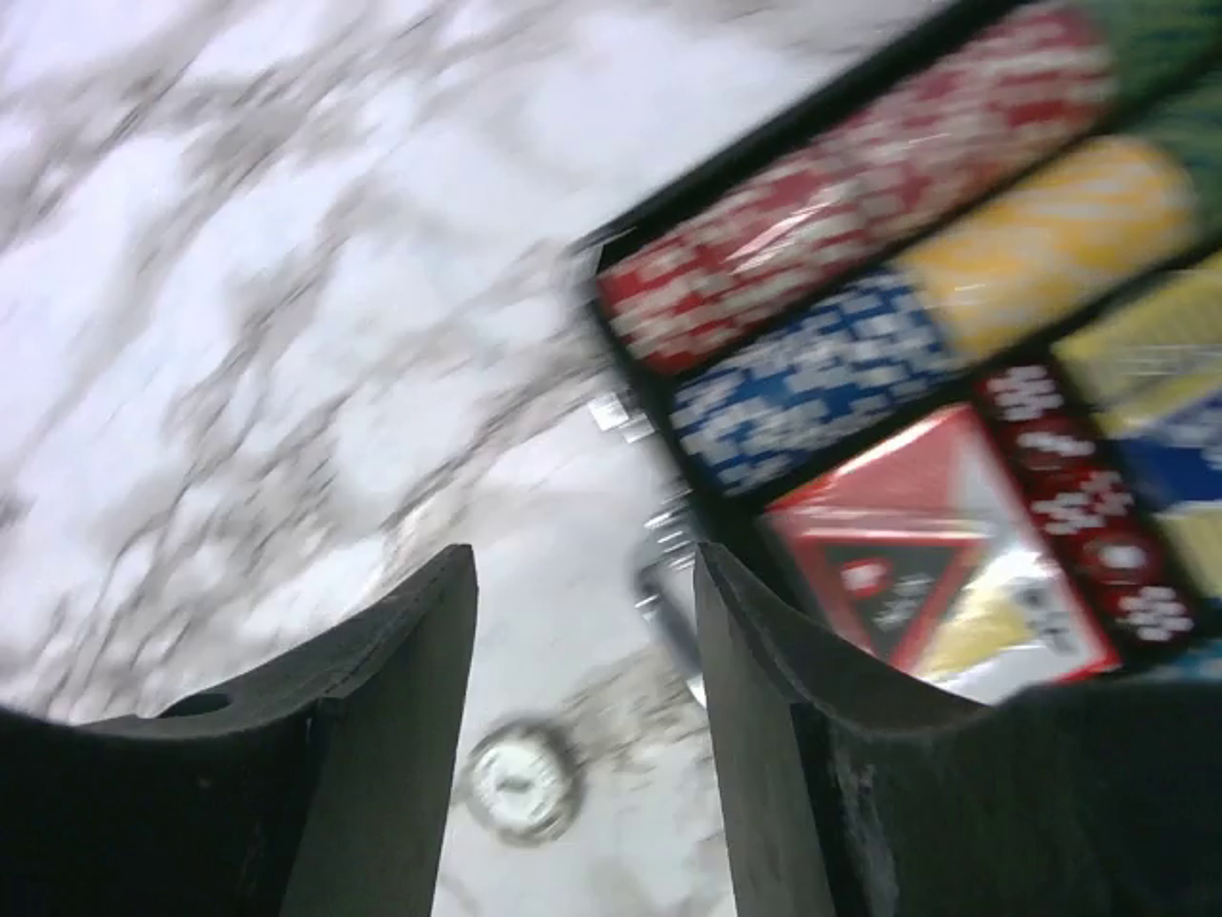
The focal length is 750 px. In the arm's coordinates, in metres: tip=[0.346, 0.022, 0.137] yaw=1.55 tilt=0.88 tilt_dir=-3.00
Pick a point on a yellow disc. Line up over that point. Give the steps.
Yellow disc: at (1096, 218)
Spot straight below the gripper: (661, 514)
Gap right in the image ≈ 0.124 m
Gap up in the image ≈ 0.084 m
Image right, in the arm's axes = (cos(yaw), sin(yaw)) = (cos(1.55), sin(1.55)) = (0.021, 1.000)
Image up, in the arm's axes = (-sin(yaw), cos(yaw)) = (-1.000, 0.021)
Move = gap right × image right + gap up × image up = 0.124 × (0.021, 1.000) + 0.084 × (-1.000, 0.021) = (-0.081, 0.126) m
New position = tip + move = (0.346, 0.022) + (-0.081, 0.126) = (0.265, 0.148) m
Distance to move = √((-0.081)² + 0.126²) = 0.150 m
Lined up before moving (within 0.02 m)? 0.150 ≥ 0.02, so no
